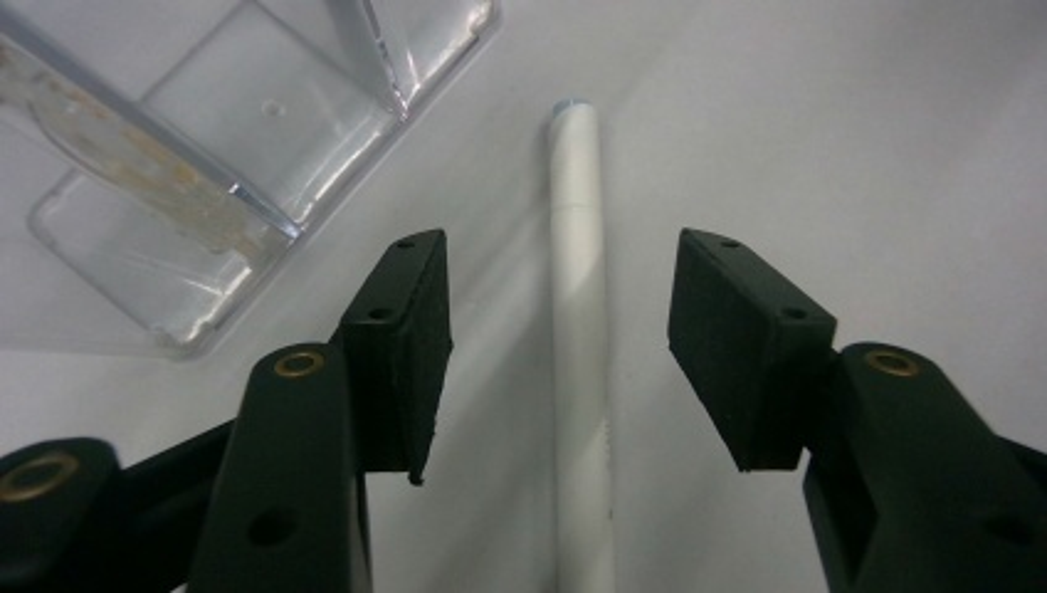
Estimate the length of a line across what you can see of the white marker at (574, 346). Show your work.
Actual span ≈ 1.3 cm
Opposite edges: (553, 347), (608, 346)
Apparent span = √((608 − 553)² + (347 − 346)²) = 55 px
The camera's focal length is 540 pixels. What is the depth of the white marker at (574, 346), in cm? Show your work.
Distance from the camera = focal length × actual span / apparent span = 540 × 1.3 / 55 = 12.8 cm
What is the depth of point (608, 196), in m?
0.14
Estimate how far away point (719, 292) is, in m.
0.09
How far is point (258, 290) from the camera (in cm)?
13.6
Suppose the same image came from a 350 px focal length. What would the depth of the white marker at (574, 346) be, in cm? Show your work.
Distance from the camera = focal length × actual span / apparent span = 350 × 1.3 / 55 = 8.3 cm
